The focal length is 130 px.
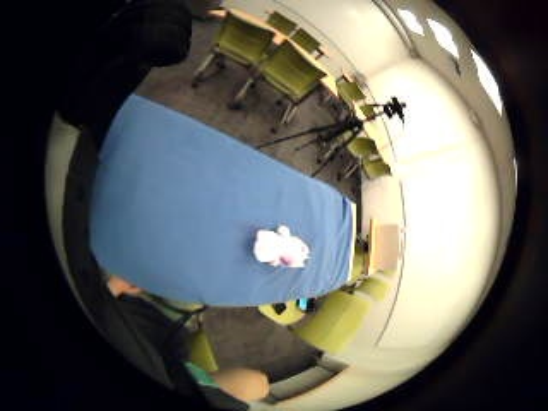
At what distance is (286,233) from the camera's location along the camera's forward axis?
0.357 m
